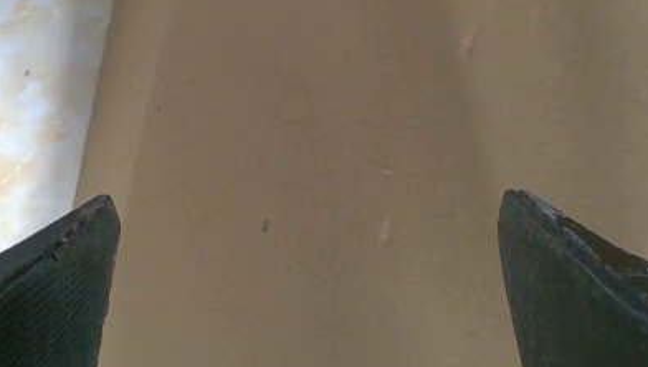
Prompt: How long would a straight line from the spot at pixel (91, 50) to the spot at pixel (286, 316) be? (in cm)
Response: ~13.5 cm

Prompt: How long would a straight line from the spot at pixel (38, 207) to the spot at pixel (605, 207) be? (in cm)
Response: ~21.3 cm

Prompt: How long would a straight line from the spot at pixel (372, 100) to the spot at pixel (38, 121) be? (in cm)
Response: ~14.4 cm

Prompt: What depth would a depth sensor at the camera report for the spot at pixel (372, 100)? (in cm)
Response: The camera is 19.7 cm from the spot at pixel (372, 100).

